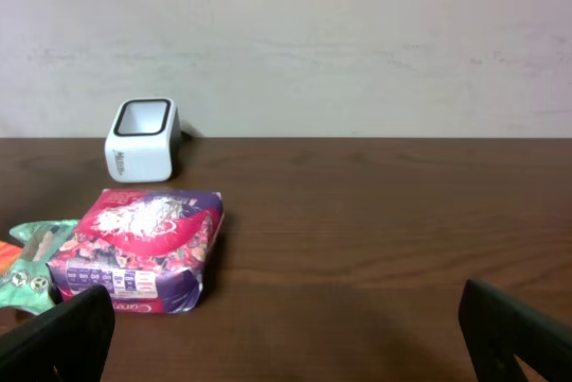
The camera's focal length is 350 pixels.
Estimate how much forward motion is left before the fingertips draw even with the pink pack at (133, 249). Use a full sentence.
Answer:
The approach depth from the fingertips to the pink pack at (133, 249) is about 6.2 inches.
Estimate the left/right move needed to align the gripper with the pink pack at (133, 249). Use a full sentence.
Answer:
To line the gripper up with the pink pack at (133, 249), it needs to move 4.7 inches left.
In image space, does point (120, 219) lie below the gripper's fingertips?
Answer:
No.
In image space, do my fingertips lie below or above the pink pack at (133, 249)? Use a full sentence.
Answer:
In the frame, the fingertips are below the pink pack at (133, 249).
